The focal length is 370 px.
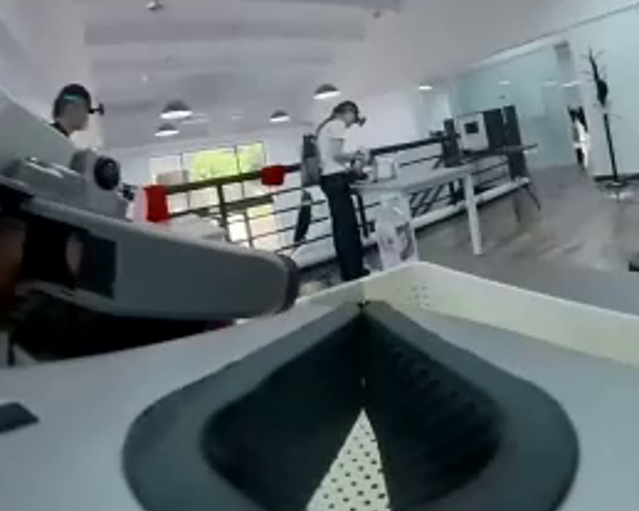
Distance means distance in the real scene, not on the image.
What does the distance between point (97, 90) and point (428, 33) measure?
219.18 inches

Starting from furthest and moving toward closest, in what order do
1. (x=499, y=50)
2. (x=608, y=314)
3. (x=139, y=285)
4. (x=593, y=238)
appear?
(x=499, y=50)
(x=593, y=238)
(x=608, y=314)
(x=139, y=285)

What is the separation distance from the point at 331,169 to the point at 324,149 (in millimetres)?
172

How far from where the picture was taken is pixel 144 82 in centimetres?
552.7

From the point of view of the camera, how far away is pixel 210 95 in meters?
5.840

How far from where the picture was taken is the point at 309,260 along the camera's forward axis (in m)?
3.869

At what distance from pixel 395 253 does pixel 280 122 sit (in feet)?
18.831

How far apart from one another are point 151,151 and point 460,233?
195.93 inches

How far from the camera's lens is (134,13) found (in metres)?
4.278

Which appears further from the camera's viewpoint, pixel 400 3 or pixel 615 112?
pixel 400 3

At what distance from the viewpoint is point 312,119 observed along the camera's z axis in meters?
5.973

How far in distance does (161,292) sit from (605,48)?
17.317 feet

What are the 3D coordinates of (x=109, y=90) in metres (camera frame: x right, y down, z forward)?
(-3.565, -2.467, 5.387)

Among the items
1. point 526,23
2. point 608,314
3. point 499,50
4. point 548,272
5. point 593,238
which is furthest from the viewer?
point 499,50

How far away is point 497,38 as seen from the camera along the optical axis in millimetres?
4323

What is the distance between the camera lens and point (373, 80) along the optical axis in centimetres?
567.7

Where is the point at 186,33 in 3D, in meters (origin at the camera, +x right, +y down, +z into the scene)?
(-2.204, -3.283, 4.963)

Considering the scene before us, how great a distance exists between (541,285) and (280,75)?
6.230 metres

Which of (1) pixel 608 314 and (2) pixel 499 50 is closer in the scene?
(1) pixel 608 314

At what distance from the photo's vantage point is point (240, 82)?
5.876 meters

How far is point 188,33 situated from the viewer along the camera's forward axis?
16.316 feet

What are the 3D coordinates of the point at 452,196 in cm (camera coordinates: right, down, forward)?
(189.7, -77.7, 509.2)

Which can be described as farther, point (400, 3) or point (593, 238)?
point (400, 3)
